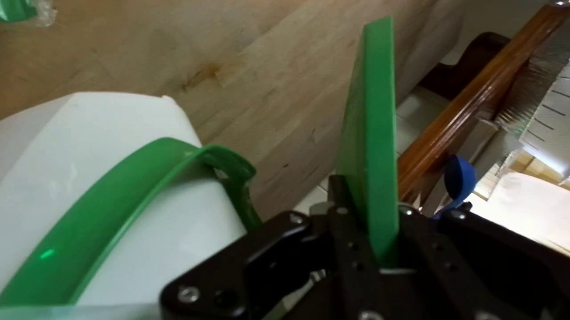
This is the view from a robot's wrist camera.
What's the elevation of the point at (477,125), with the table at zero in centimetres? 15.5
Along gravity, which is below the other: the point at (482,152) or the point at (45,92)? point at (45,92)
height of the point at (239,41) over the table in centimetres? 0.0
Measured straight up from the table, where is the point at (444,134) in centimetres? 14.0
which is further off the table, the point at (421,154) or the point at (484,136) point at (484,136)
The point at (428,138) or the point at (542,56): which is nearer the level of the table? point at (428,138)
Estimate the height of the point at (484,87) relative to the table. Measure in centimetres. 13.5
